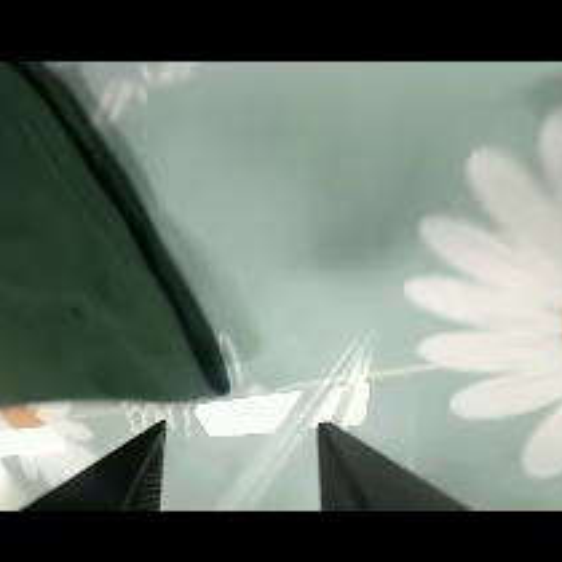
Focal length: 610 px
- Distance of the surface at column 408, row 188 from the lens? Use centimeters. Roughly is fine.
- Somewhere near 18 cm.
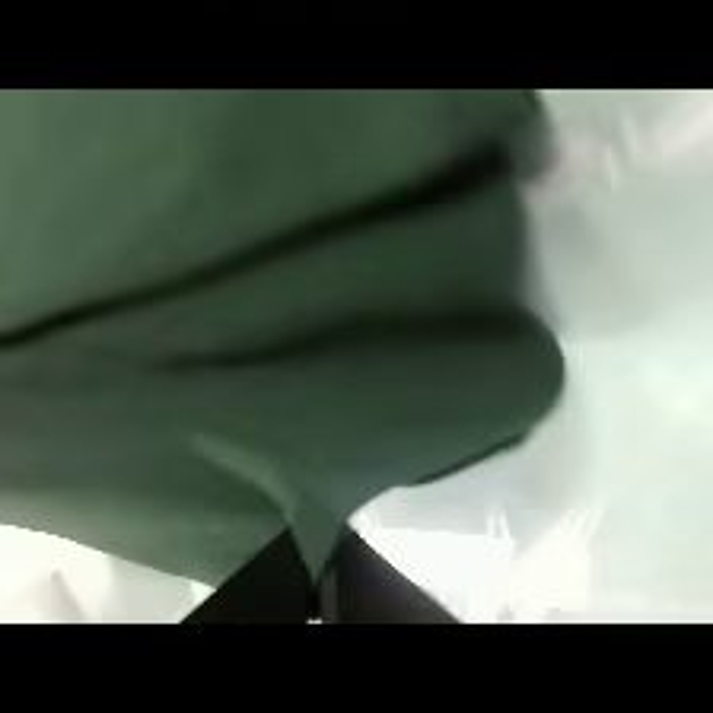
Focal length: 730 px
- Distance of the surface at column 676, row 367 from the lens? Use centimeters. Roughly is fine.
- Somewhere near 18 cm.
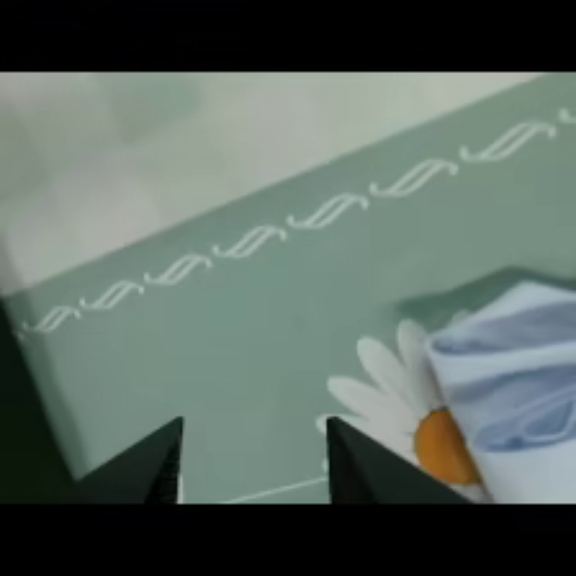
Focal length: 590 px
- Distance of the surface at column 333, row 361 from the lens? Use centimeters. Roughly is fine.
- Somewhere near 27 cm.
